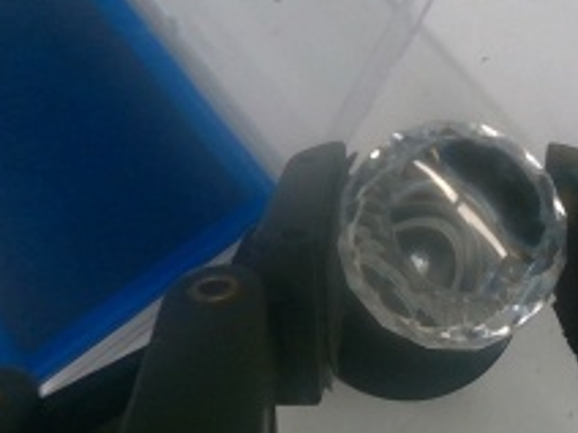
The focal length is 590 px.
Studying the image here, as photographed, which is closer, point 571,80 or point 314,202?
point 314,202

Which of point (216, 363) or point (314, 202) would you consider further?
point (314, 202)

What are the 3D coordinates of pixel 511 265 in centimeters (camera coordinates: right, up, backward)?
(3.2, -0.7, -8.2)

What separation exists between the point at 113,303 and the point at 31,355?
0.021 m

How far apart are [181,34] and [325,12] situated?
0.048 m

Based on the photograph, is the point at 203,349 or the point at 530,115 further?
the point at 530,115

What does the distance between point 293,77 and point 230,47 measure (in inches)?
0.91

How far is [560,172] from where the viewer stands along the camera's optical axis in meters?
0.090

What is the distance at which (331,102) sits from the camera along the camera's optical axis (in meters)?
0.192

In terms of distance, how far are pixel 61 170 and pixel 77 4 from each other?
0.174 ft

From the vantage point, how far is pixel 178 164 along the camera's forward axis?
0.172 meters

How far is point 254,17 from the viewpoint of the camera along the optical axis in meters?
0.201

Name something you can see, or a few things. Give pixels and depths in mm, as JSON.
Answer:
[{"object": "stamp", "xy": [448, 241], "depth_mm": 85}]

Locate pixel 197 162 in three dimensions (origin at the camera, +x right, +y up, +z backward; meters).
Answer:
(-0.025, 0.015, -0.172)

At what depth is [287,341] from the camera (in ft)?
0.263

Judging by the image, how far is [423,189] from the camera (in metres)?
0.087

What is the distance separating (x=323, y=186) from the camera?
9.0cm

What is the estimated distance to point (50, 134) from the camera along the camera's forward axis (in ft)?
0.580
